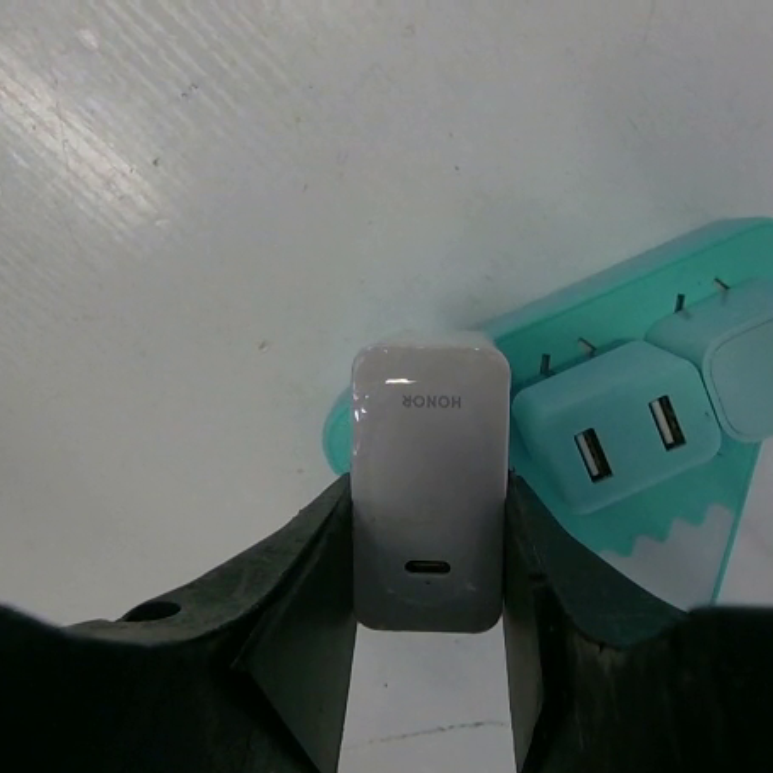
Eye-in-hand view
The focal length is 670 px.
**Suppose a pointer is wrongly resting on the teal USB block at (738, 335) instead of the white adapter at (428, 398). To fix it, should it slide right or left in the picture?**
left

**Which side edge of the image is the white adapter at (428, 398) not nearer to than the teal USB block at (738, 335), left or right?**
right

